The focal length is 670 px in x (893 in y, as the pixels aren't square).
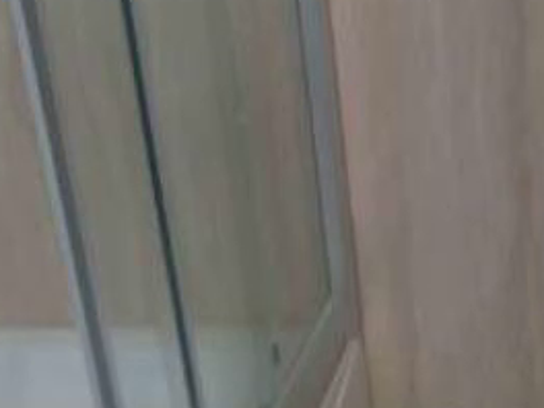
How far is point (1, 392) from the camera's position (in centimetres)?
96.0

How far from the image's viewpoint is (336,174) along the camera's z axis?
846 millimetres

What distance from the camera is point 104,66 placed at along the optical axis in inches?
19.29

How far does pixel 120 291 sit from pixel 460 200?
446mm

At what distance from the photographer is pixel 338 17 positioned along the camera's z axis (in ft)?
2.698

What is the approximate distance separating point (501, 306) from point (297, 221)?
0.868 feet

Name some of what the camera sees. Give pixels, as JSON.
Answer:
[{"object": "shower glass", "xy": [170, 91]}]

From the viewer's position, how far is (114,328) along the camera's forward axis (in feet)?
1.647

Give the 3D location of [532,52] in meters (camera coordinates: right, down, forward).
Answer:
(0.298, -0.131, 0.743)

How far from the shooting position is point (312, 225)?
0.851 m

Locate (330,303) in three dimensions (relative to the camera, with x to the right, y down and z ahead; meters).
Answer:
(0.076, 0.099, 0.875)

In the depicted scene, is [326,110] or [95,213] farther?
[326,110]

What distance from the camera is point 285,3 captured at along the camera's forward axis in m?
0.798

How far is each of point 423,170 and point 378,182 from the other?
59mm

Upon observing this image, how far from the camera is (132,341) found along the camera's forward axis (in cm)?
51.7

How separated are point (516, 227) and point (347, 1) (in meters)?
0.290

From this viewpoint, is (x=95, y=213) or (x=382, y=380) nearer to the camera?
(x=95, y=213)

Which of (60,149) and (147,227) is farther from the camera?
(147,227)
